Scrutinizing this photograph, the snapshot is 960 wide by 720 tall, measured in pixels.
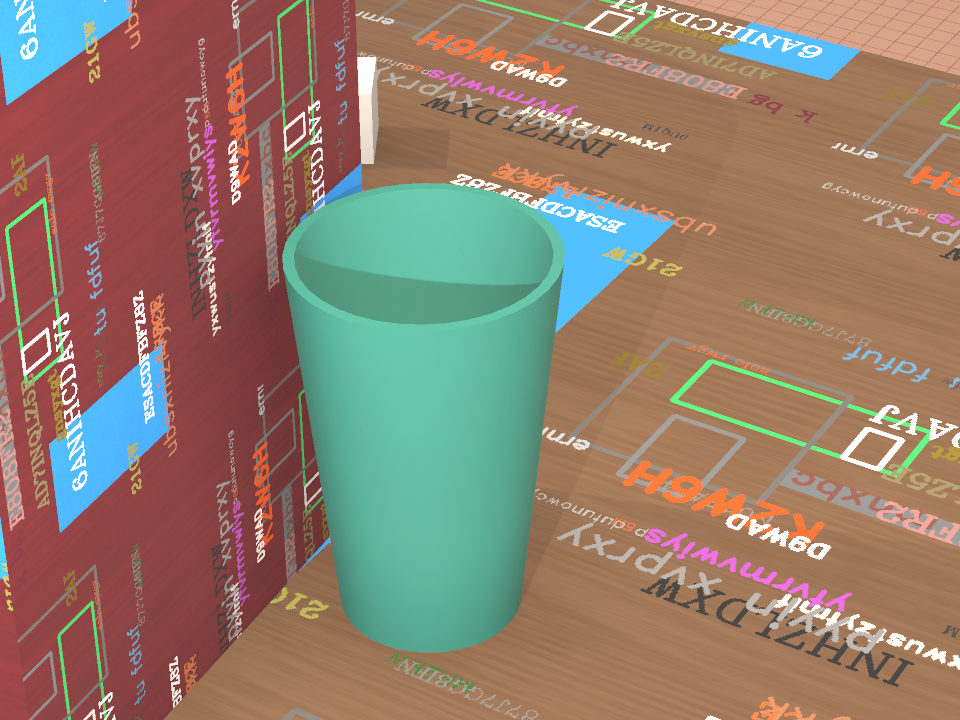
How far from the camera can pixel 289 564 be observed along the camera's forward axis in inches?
28.29

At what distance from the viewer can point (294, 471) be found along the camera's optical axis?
0.707 meters

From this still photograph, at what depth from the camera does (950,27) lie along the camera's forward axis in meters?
2.433

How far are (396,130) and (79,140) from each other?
0.381m

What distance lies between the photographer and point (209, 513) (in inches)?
26.28

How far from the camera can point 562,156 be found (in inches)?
36.41

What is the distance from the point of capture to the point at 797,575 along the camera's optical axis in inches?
28.47

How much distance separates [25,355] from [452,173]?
0.364 metres

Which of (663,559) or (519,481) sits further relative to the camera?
(663,559)

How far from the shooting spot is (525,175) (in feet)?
2.997

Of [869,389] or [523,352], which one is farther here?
[869,389]

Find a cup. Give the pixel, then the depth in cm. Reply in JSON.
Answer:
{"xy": [426, 400], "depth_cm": 63.9}

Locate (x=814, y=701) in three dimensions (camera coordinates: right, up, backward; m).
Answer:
(0.089, -0.091, -0.679)

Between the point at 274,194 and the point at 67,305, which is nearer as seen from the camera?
the point at 67,305

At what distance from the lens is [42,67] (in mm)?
547

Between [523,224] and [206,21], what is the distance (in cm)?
11.3

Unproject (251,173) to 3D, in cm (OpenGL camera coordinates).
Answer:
(-5.7, 4.7, -64.2)

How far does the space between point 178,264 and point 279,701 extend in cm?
13.1
